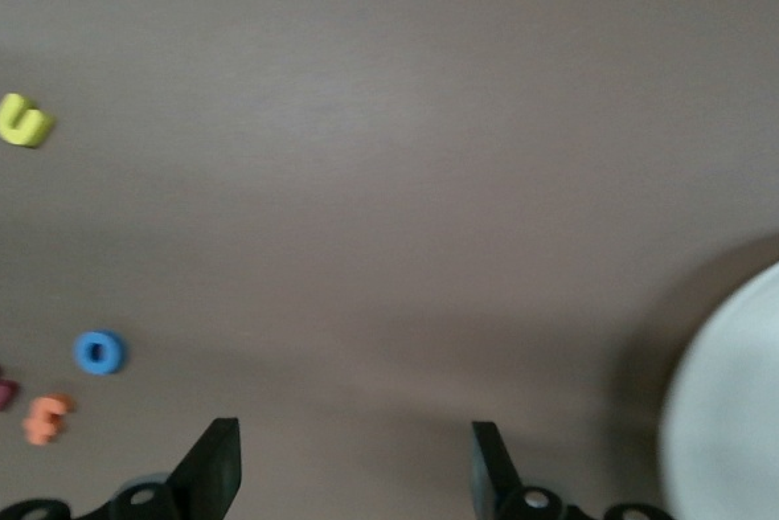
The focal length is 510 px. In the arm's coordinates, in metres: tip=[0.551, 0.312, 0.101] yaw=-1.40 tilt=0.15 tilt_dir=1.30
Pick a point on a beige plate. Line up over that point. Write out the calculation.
Beige plate: pixel (747, 426)
Where the gripper would land: (397, 359)
Offset right in the picture ≈ 0.170 m
Offset up in the picture ≈ -0.027 m
Picture right, in the arm's axes = (cos(yaw), sin(yaw)) = (cos(-1.40), sin(-1.40)) = (0.170, -0.985)
Picture up, in the arm's axes = (-sin(yaw), cos(yaw)) = (0.985, 0.170)
Move = offset right × picture right + offset up × picture up = 0.170 × (0.170, -0.985) + (-0.027) × (0.985, 0.170) = (0.002, -0.172) m
Target = tip + move = (0.551, 0.312) + (0.002, -0.172) = (0.553, 0.140) m
Distance to move = √(0.002² + (-0.172)²) = 0.172 m
Lined up already (within 0.02 m)? 0.172 ≥ 0.02, so no
